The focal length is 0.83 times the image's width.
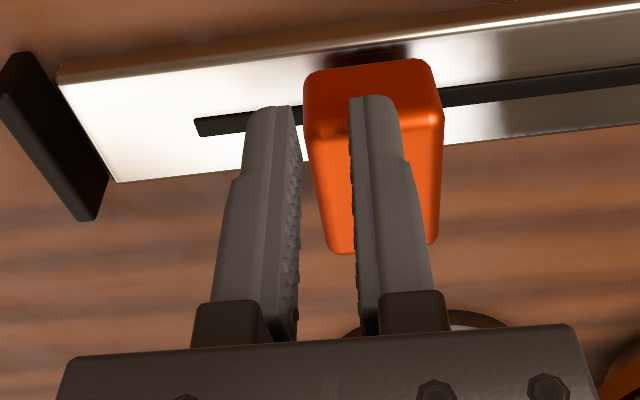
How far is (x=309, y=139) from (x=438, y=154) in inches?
1.33

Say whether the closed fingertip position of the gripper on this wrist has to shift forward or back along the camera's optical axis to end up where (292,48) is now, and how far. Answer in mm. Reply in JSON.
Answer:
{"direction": "forward", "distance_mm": 32}

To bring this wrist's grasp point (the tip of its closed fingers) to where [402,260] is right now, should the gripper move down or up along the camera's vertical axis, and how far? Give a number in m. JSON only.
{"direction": "down", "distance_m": 0.028}

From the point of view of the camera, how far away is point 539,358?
65 mm

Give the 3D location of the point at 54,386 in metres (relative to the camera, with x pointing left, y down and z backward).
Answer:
(0.182, 0.128, -0.365)

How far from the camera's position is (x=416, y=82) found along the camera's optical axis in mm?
136

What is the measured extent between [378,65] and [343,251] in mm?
58

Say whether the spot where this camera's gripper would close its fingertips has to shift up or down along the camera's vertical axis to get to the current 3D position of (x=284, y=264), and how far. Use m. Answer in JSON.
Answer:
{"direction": "down", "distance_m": 0.029}

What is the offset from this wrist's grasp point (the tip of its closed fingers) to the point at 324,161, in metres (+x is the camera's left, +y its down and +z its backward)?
(0.000, 0.008, -0.008)

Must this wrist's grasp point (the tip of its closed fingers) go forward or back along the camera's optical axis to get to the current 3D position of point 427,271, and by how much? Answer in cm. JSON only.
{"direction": "back", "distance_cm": 4.1}

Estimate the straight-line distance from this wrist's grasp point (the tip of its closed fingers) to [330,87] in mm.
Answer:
16

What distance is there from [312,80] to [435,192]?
0.046m

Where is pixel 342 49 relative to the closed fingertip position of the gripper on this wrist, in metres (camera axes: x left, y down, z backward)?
(-0.006, -0.028, -0.032)

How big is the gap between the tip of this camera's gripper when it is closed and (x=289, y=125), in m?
0.013

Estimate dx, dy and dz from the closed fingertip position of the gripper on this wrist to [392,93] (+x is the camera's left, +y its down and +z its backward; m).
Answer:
(-0.017, -0.009, -0.005)

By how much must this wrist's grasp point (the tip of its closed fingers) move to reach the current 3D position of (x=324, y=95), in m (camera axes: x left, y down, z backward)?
(0.000, -0.009, -0.009)

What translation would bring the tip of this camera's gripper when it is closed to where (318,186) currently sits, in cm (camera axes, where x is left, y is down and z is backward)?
(0.1, 1.4, -1.7)

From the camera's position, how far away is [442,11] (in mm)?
162

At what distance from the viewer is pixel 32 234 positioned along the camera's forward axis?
0.241 metres

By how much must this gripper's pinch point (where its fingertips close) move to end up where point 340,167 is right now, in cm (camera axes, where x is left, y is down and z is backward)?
(-0.4, 0.9, -1.0)
